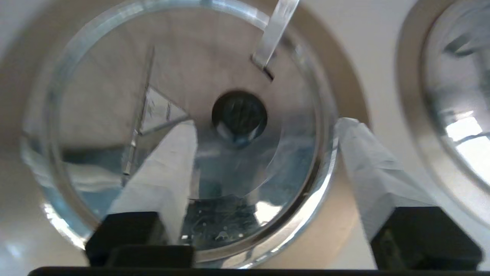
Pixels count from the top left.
Hey, the place where the knob at 239,116 is: how would the rod at 273,34 have to move to get there, in the camera's left/right, up/down and forward/back?
(A) 1.2 inches to the left, 2.9 inches up, 0.9 inches back
(B) 1.2 inches to the left, 2.9 inches down, 0.9 inches back
(C) 1.2 inches to the right, 2.9 inches up, 0.9 inches back
(D) 1.2 inches to the right, 2.9 inches down, 0.9 inches back
B
is the knob more than 0.9 inches across
(A) No
(B) Yes
B
